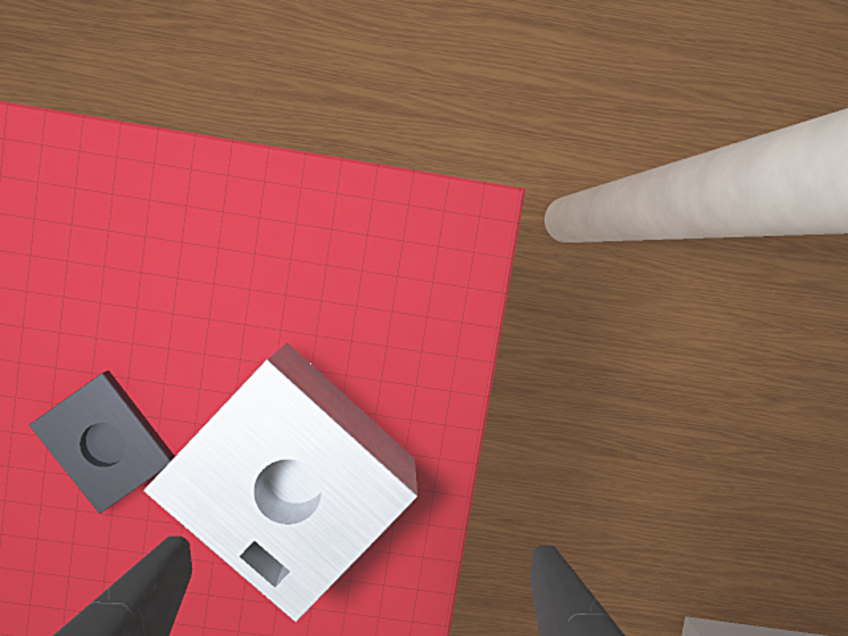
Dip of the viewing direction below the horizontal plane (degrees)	84
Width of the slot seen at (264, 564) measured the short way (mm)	12
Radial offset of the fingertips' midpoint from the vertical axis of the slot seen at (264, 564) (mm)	105
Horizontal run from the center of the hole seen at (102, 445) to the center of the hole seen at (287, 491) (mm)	112
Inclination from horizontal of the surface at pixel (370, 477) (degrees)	0
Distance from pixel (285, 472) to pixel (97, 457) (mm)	117
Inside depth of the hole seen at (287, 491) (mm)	29
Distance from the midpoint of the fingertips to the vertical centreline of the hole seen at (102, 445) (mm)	163
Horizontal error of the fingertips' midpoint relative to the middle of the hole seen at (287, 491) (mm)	69
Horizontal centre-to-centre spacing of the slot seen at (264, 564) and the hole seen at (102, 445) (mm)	110
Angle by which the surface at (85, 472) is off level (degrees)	0
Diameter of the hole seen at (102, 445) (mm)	26
